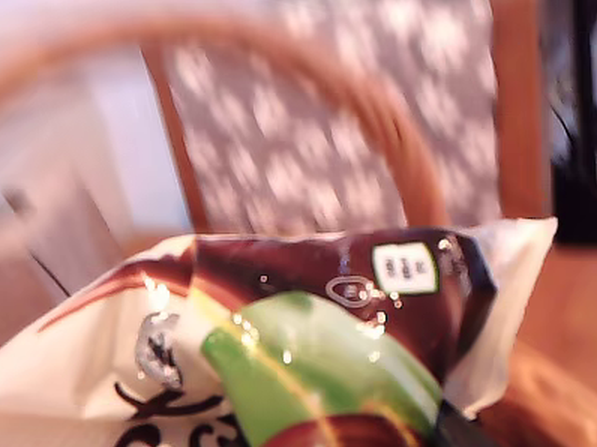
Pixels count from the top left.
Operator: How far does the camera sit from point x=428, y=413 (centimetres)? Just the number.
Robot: 10
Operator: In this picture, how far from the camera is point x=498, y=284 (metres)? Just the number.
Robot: 0.12
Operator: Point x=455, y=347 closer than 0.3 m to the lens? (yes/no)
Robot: yes
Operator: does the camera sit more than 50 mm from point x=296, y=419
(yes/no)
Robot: yes
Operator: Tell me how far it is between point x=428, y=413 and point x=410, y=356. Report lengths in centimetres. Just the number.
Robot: 1
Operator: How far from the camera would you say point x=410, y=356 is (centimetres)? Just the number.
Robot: 10
